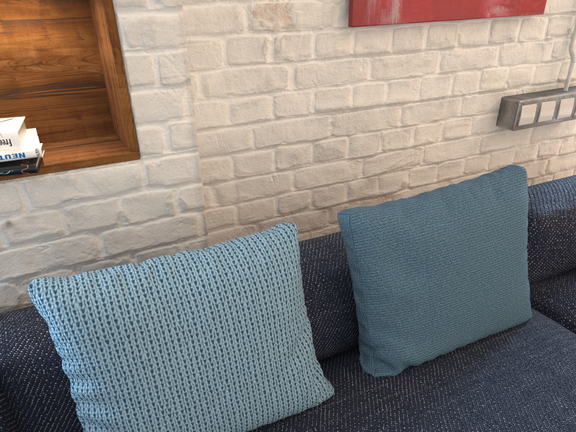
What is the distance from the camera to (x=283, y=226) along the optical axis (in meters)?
1.08

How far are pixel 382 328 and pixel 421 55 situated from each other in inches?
36.3

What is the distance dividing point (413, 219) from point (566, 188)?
83 cm

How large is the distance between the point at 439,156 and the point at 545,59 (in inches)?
20.3

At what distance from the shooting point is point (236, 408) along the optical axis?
96 cm

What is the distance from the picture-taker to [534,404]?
3.54 feet

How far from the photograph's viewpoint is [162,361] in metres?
0.90

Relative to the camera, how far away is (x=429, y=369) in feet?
3.93

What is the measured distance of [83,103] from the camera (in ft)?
4.17

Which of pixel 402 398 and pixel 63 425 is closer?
pixel 63 425

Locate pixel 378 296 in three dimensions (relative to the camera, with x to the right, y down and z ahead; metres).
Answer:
(0.21, 0.18, 1.14)

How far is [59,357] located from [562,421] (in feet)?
3.47

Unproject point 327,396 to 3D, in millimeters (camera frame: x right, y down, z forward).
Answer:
(89, 403, 1095)

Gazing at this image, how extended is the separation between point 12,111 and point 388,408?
1075 mm

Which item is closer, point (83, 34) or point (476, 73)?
point (83, 34)

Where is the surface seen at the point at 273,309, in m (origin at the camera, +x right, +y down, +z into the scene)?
(-0.03, 0.18, 0.99)

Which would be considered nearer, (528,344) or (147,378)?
(147,378)

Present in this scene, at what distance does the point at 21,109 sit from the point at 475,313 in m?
1.17

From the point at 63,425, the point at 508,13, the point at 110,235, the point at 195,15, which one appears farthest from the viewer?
the point at 508,13

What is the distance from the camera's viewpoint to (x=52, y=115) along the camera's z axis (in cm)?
125

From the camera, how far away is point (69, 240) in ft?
3.88

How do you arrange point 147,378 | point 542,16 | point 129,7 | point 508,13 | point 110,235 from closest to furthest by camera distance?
point 147,378, point 129,7, point 110,235, point 508,13, point 542,16

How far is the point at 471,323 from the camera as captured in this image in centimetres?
124
